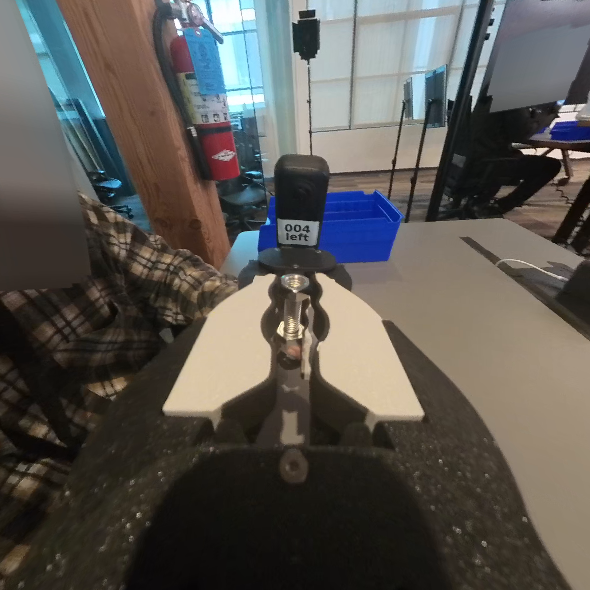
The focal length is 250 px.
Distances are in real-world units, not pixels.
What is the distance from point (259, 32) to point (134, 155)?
431.6cm

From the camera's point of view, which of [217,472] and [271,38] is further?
[271,38]

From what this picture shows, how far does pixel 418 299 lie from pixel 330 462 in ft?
1.442

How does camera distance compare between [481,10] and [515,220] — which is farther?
[515,220]

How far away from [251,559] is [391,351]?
62 millimetres

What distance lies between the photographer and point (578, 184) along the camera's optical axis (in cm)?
343.6

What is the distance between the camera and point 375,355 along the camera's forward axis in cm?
7.9

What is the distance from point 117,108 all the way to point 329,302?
799 millimetres

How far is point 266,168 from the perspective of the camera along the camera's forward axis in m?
4.407

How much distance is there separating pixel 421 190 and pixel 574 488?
4277 mm

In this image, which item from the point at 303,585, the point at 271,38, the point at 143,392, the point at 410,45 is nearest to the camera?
the point at 303,585

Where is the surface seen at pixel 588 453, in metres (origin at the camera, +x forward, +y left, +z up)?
(0.232, -0.275, -0.148)

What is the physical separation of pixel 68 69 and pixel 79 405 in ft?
16.531

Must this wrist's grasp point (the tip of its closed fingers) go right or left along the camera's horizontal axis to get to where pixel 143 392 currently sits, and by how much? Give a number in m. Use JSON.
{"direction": "left", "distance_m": 0.041}

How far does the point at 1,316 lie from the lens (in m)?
0.218

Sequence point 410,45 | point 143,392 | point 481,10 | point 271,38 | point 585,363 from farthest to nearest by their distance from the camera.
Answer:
point 410,45 → point 271,38 → point 481,10 → point 585,363 → point 143,392

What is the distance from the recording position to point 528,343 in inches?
13.42

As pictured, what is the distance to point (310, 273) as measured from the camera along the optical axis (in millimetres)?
215

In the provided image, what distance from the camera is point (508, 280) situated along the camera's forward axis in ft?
1.508

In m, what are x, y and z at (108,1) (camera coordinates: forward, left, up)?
(0.492, 0.372, 0.582)

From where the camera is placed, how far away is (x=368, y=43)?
12.480ft

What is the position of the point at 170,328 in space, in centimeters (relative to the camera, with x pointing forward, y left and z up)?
(42.1, 21.2, -5.8)

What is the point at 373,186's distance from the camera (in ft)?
13.158

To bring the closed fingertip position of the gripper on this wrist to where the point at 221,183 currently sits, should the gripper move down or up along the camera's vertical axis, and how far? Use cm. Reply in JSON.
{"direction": "up", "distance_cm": 107.7}

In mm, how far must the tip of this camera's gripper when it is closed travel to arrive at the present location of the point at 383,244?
428

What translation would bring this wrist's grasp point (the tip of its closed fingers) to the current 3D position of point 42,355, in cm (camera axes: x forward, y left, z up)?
(10.4, 25.2, -7.0)

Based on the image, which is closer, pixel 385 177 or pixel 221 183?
pixel 221 183
